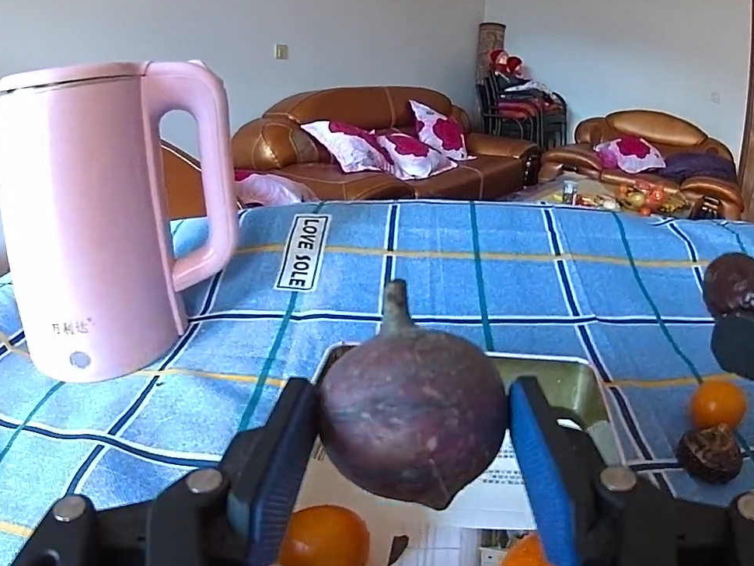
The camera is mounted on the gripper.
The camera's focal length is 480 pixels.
The oranges at (322, 545) and the tin at (589, 381) are 161 millimeters apart.
The real-world width of the stemmed fruit is close to 46 millimeters.
Of the stemmed fruit and the oranges, the one nearer the lens is the stemmed fruit.
Relative to the camera, the tin sits at a depth of 240 millimeters.
